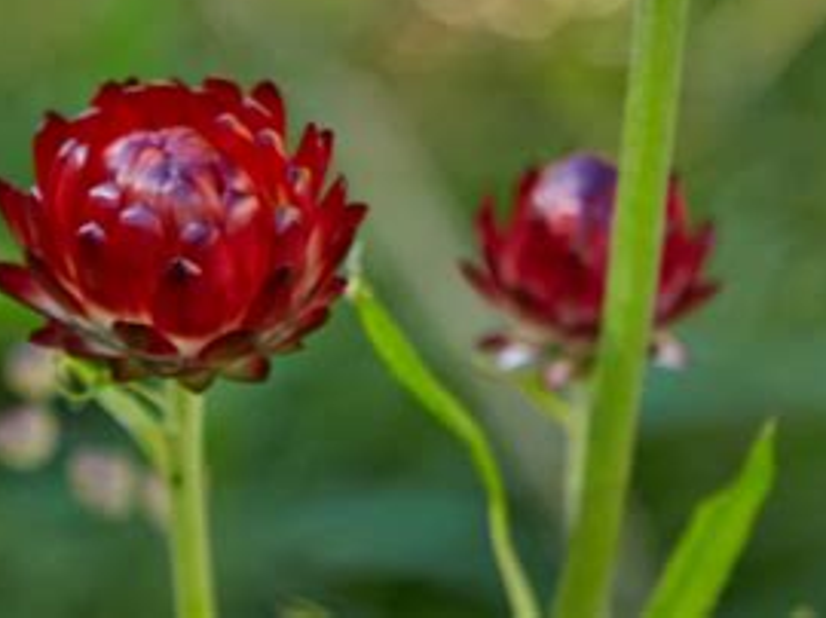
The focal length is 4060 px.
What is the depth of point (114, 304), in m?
0.345
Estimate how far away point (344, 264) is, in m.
0.355
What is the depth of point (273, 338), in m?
0.348
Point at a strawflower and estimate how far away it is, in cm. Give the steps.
Position in the image: (178, 230)
Opposite edges: (16, 237), (359, 221)
Apparent size = sqrt((359 - 16)^2 + (237 - 221)^2) = 343 px
Actual size: about 2.9 cm
Distance = focal length * actual size / apparent size = 4060 * 2.9 / 343 = 34.3 cm
